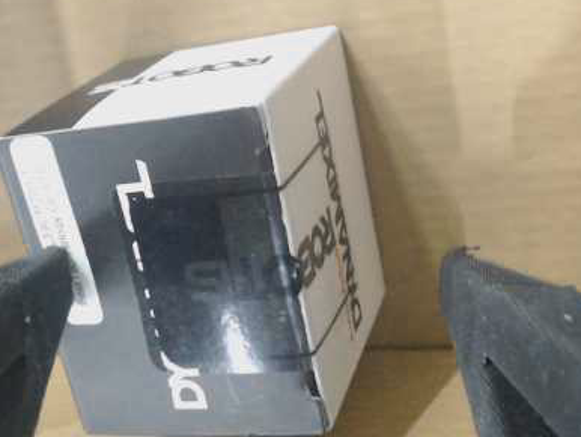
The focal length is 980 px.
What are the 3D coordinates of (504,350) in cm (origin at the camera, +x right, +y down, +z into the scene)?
(2.9, 1.8, 13.2)

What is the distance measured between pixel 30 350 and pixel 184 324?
0.032 m

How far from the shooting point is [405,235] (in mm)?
198

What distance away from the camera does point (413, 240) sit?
198 millimetres

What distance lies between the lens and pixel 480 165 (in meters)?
0.187

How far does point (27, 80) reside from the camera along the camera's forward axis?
202 mm

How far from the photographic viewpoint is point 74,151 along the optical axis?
150 mm

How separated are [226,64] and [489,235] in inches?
2.46

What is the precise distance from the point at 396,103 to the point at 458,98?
11mm

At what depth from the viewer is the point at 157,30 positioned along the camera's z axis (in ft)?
0.627

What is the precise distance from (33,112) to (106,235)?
0.202 feet

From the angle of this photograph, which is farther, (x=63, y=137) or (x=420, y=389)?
(x=420, y=389)

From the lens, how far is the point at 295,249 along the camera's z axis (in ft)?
0.489

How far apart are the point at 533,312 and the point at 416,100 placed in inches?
2.85

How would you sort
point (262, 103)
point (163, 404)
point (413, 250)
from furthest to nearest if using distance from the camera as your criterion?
point (413, 250) > point (163, 404) > point (262, 103)

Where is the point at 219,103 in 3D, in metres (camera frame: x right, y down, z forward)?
(-0.011, -0.017, 0.144)

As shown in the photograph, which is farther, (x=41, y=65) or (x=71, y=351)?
(x=41, y=65)

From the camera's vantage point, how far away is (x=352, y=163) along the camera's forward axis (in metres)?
0.185

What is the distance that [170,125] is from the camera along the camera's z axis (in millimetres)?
144

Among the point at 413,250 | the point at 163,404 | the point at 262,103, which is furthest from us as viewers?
the point at 413,250

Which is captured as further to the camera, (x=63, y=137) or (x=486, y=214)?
(x=486, y=214)

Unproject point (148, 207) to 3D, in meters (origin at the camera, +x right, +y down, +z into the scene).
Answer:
(-0.022, -0.002, 0.151)

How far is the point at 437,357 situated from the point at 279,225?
0.218 ft
